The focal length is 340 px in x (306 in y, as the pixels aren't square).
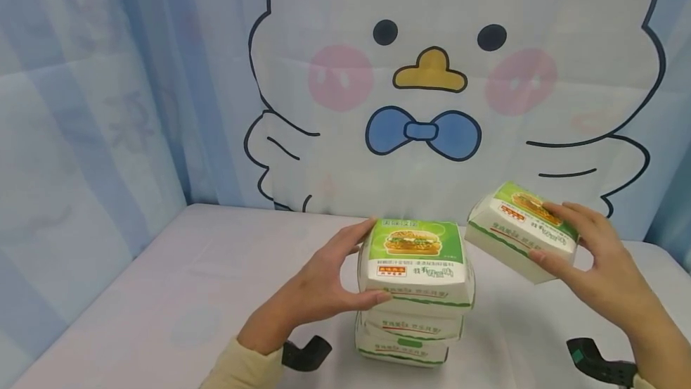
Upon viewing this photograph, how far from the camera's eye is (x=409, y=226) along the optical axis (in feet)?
1.389

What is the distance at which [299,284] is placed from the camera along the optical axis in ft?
1.279

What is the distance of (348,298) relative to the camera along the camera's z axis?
0.366 meters

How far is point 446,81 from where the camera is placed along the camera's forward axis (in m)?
0.567

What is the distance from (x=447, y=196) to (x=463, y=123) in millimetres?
172

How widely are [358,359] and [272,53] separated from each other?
1.799ft

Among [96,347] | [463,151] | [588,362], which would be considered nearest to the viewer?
[588,362]

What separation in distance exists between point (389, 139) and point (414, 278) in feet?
1.134

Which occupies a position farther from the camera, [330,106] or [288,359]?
[330,106]

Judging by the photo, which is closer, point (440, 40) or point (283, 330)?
point (283, 330)

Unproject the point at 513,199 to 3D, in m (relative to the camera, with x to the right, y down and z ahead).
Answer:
(0.207, 0.006, 0.417)

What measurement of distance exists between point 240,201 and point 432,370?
0.506 m

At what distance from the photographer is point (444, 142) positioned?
62.6 cm

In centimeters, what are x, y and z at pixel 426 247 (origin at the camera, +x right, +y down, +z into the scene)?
(9.2, 6.6, 38.6)

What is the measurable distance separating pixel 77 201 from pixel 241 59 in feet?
1.128

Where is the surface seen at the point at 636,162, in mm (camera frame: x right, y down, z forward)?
(502, -62, 576)

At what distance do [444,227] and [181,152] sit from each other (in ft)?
1.909

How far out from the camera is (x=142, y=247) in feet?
2.080

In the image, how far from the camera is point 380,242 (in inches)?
15.94

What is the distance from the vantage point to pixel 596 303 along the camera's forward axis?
0.343m

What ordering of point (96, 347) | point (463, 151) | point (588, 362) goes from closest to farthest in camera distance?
point (588, 362) → point (96, 347) → point (463, 151)

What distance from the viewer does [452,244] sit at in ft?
1.270
